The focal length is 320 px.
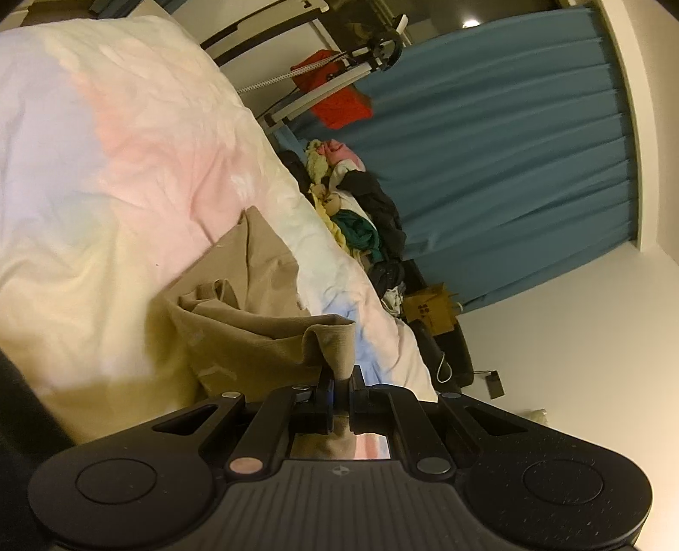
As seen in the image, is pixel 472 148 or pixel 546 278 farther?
pixel 546 278

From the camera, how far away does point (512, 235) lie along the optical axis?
1816mm

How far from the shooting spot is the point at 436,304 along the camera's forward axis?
1836 mm

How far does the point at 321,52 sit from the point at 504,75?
0.957 metres

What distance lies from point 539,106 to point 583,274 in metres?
1.223

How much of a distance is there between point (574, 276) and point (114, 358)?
2483 millimetres

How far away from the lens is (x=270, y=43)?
1288 mm

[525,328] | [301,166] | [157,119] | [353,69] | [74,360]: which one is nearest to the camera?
[74,360]

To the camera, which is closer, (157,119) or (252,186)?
(157,119)

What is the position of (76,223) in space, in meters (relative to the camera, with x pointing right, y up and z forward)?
(-0.212, 0.046, 0.190)

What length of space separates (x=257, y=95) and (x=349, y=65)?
2.090ft

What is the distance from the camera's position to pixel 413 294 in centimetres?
199.7

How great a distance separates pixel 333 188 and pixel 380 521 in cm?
134.3

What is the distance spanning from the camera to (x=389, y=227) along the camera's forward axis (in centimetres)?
138.5

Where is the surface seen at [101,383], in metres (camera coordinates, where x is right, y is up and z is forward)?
(-0.171, -0.073, 0.170)

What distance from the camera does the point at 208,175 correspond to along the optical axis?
0.387 metres

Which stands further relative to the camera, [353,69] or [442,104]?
[442,104]

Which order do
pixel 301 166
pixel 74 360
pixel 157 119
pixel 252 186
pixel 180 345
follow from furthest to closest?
1. pixel 301 166
2. pixel 252 186
3. pixel 157 119
4. pixel 180 345
5. pixel 74 360

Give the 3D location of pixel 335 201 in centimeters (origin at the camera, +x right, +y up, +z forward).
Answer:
(-1.6, 30.7, 129.7)

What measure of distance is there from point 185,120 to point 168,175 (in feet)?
0.377

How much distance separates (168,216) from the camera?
0.982 feet

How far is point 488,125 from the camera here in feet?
4.746

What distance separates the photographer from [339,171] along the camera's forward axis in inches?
52.41
